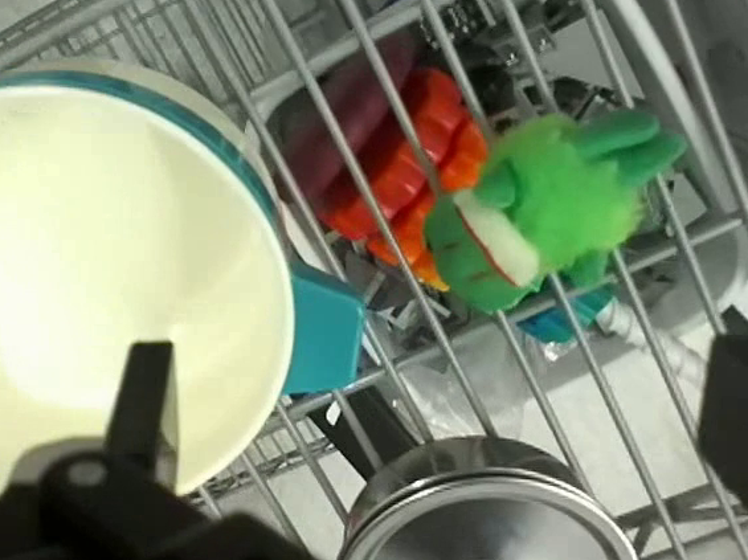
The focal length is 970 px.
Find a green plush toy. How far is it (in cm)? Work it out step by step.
Pixel: (544, 216)
Opposite edges: (459, 296), (649, 114)
Span in pixels = √((649 − 459)² + (296 − 114)²) = 263 px
Actual span ≈ 7.5 cm
Depth = focal length × actual span ÷ span in pixels = 970 × 7.5 ÷ 263 = 27.7 cm
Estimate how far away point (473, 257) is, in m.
0.286
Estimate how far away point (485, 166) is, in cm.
29.1
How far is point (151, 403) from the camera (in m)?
0.130
